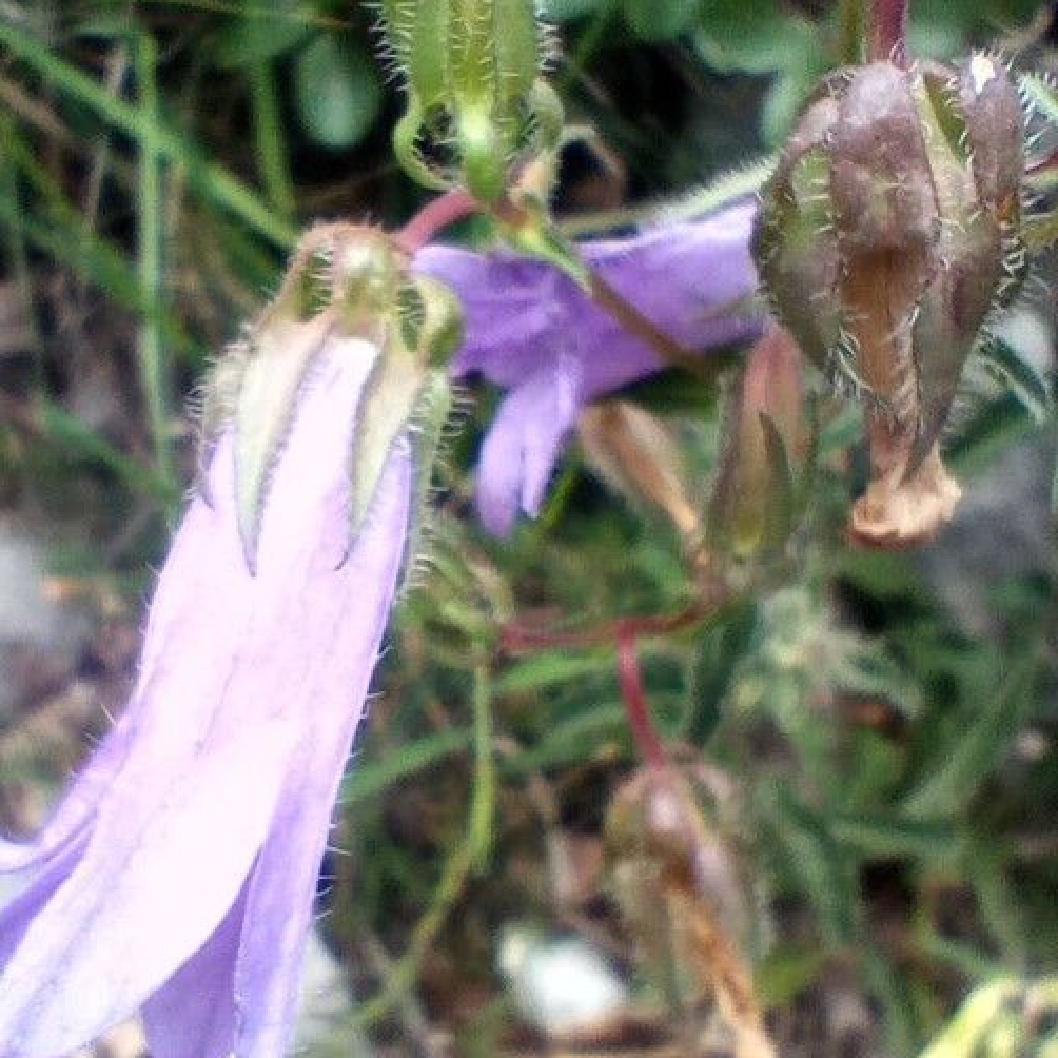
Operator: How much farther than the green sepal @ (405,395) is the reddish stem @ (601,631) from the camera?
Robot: 0.9 inches
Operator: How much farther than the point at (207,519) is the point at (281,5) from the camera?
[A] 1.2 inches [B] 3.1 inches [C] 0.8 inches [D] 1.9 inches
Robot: D
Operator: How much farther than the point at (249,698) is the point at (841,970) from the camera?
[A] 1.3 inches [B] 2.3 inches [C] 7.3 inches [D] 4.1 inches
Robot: B
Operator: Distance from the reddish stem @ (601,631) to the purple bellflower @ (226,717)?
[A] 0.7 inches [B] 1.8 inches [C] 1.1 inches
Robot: C
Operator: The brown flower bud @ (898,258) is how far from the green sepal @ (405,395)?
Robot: 0.8 inches
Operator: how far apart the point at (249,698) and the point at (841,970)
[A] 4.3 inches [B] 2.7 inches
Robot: B
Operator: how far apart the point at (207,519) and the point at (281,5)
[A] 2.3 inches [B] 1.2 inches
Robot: A
